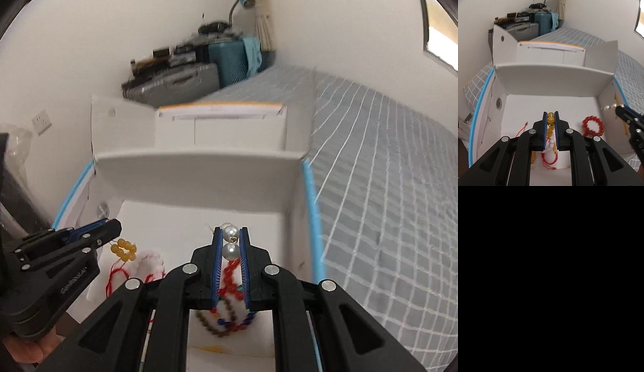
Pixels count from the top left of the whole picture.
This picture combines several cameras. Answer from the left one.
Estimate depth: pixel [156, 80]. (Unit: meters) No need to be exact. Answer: 0.65 m
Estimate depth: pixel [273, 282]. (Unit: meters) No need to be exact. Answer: 0.07 m
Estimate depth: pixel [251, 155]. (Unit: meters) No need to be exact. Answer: 0.22 m
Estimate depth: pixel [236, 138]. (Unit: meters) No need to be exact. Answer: 0.44 m
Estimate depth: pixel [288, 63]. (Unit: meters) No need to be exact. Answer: 1.00 m
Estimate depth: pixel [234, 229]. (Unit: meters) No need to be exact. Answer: 0.12 m
